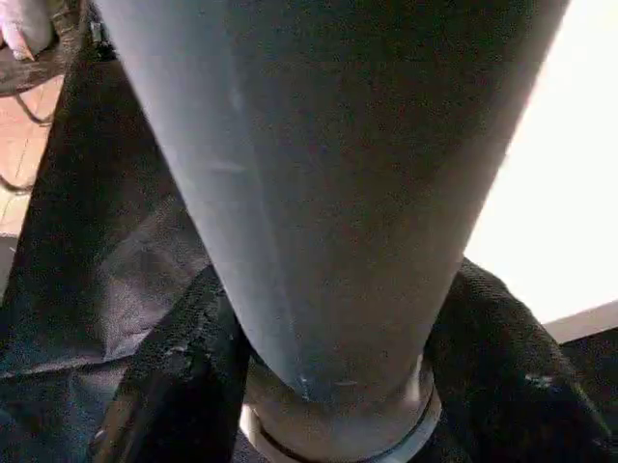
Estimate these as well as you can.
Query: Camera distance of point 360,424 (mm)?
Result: Approximately 91 millimetres.
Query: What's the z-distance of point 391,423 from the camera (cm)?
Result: Approximately 9.3 centimetres.
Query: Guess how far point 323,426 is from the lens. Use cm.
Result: Approximately 9.1 centimetres.
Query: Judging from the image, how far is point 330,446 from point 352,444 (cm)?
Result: Approximately 0.5 centimetres.
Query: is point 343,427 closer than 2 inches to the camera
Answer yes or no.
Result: No.
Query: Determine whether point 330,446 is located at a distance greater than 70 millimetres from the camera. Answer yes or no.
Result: Yes.
